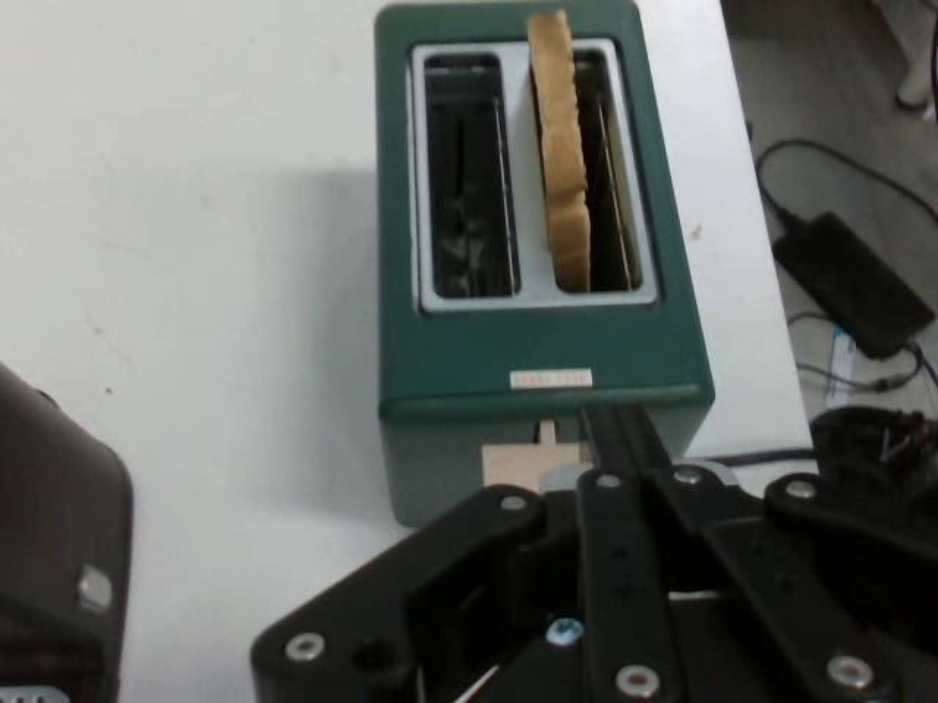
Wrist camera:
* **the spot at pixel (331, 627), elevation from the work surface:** 0.34 m
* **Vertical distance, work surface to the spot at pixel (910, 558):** 0.33 m
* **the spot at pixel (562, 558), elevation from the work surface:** 0.31 m
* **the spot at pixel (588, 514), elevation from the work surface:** 0.32 m
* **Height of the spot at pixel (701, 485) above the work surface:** 0.31 m
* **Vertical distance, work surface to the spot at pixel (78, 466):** 0.07 m
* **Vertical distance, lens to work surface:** 0.45 m
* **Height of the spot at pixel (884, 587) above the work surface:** 0.32 m
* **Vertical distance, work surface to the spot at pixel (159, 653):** 0.00 m
